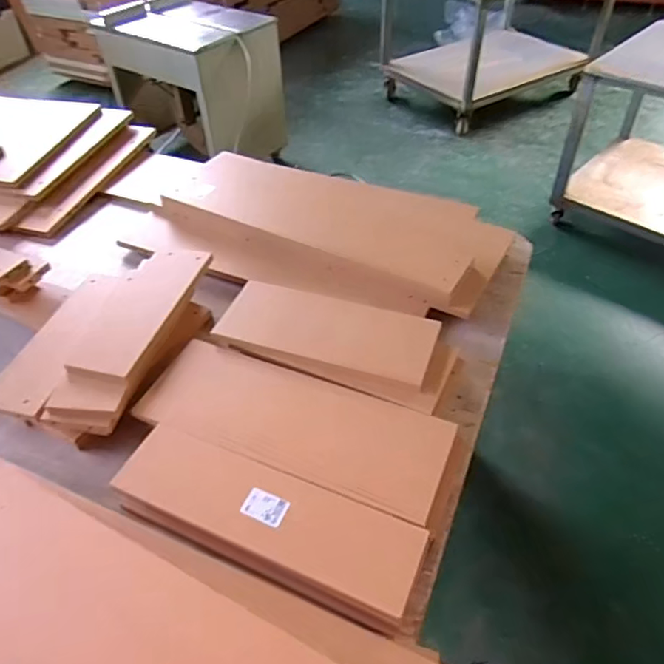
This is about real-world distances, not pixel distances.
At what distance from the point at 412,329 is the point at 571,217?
186.5 centimetres

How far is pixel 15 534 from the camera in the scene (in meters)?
0.71

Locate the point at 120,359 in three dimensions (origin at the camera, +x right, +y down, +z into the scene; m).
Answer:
(-0.350, 0.046, 0.893)

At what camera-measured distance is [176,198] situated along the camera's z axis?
49.79 inches

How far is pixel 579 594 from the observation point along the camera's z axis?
1.41 m

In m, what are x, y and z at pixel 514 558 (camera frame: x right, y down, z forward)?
(0.493, 0.613, 1.458)

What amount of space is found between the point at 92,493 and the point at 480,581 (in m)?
1.09

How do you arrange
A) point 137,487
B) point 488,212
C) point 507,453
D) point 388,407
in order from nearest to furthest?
point 137,487
point 388,407
point 507,453
point 488,212

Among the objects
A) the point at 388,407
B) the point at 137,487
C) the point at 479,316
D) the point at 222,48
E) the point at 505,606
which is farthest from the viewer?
the point at 222,48

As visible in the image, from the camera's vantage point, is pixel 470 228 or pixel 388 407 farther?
pixel 470 228

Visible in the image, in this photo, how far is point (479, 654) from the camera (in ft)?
4.49

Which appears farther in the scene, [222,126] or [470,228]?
[222,126]

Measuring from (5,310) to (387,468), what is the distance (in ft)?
2.80

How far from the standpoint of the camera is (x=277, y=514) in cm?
73.9

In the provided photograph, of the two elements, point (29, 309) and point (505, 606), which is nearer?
point (29, 309)

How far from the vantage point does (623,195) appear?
243.8cm

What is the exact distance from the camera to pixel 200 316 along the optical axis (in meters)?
1.07

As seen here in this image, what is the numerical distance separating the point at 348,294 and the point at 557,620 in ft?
3.28

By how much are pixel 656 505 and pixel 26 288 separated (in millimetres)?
1728

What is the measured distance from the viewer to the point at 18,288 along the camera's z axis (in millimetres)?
1070

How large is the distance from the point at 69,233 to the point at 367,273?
755mm

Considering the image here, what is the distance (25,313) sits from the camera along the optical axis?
1.12 m

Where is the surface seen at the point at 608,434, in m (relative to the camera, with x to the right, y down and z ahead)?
(0.875, 0.324, 1.703)
